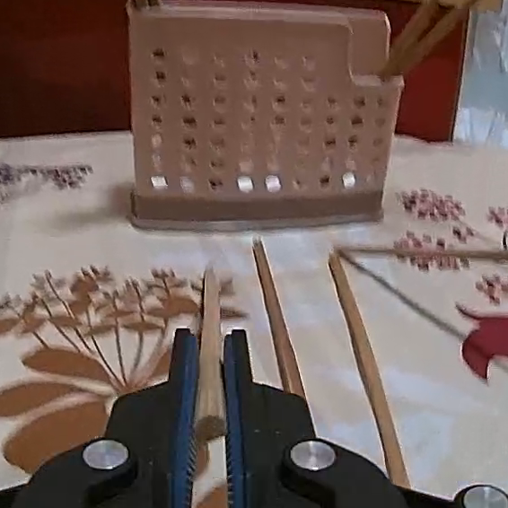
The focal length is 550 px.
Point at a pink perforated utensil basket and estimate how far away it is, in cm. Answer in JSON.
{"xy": [264, 116], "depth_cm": 34.6}
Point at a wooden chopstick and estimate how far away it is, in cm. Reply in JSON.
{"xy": [363, 354], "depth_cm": 25.5}
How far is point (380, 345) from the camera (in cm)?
26.7
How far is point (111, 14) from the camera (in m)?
0.692
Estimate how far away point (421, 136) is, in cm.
74.9
